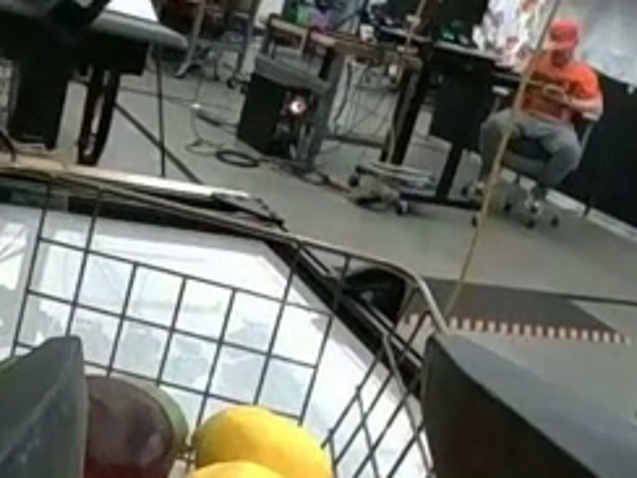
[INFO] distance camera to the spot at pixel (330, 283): 0.72 m
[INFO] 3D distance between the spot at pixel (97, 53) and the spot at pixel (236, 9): 4.08 m
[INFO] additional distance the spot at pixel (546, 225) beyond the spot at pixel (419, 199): 0.62 m
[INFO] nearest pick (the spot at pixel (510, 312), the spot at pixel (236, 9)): The spot at pixel (510, 312)
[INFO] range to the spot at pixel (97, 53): 1.00 m
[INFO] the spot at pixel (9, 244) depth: 0.63 m
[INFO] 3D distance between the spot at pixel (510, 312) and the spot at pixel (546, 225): 1.49 m
